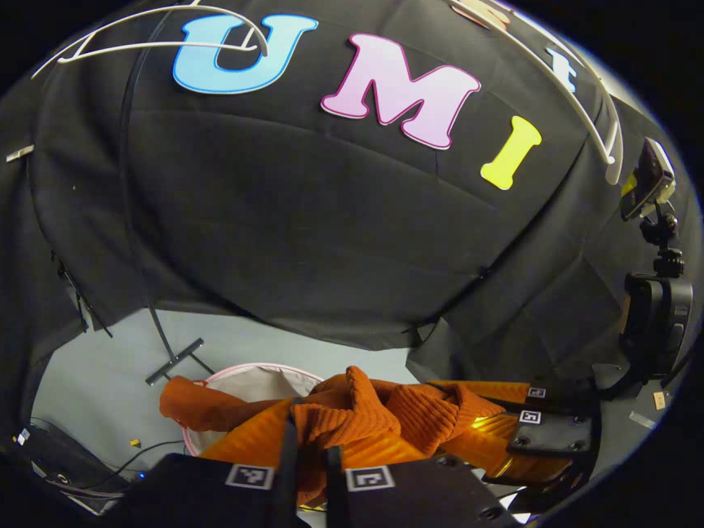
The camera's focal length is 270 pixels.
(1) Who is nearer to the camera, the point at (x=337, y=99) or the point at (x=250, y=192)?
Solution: The point at (x=337, y=99).
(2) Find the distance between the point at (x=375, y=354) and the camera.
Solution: About 112.5 centimeters.
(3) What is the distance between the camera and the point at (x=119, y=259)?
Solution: About 68.9 centimeters.
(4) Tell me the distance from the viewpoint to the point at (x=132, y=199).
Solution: About 54.5 centimeters.
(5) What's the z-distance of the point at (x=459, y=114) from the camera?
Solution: About 51.3 centimeters.
